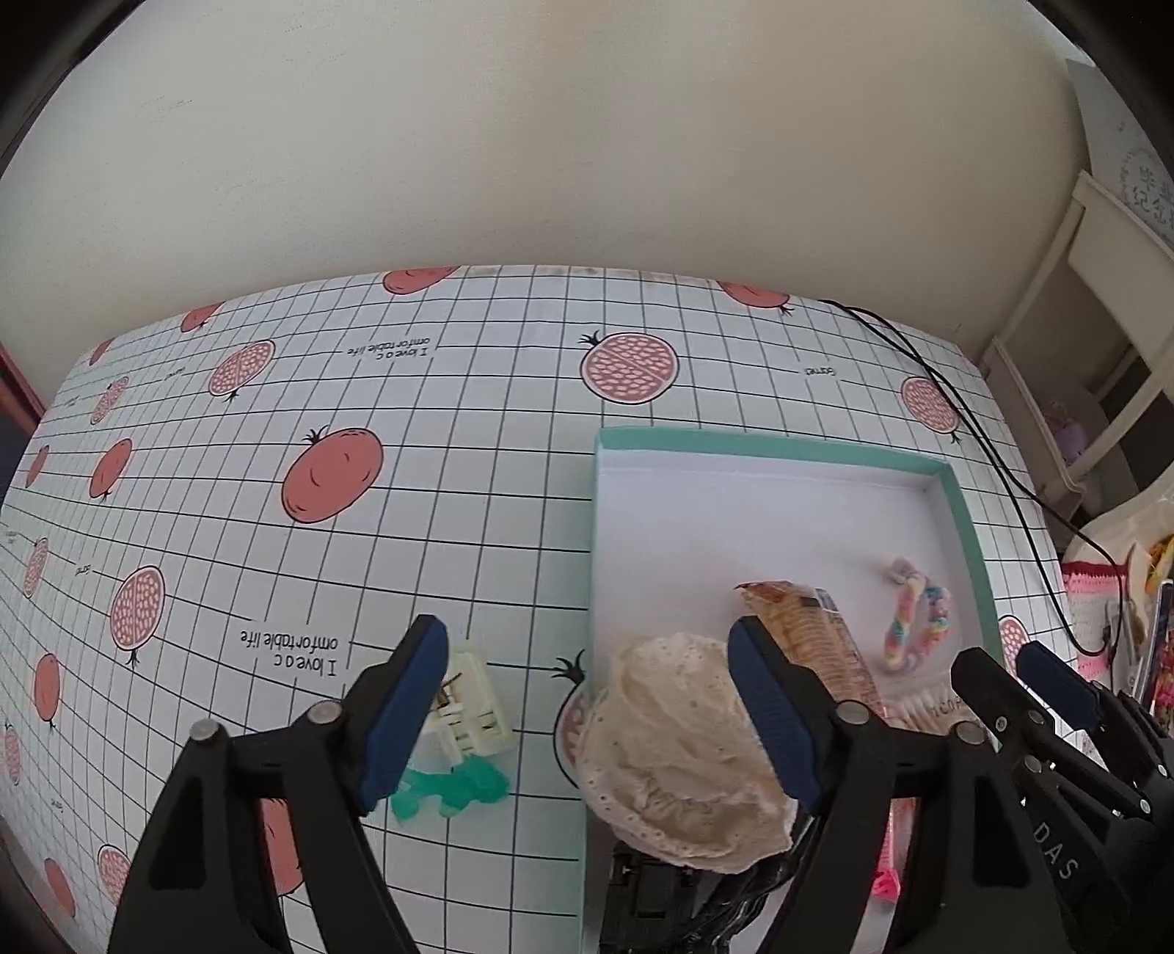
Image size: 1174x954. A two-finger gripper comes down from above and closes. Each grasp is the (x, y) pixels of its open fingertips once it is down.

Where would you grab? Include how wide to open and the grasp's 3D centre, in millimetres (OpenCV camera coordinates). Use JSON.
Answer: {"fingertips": [[873, 682], [903, 555]], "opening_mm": 76, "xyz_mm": [156, 56, 186]}

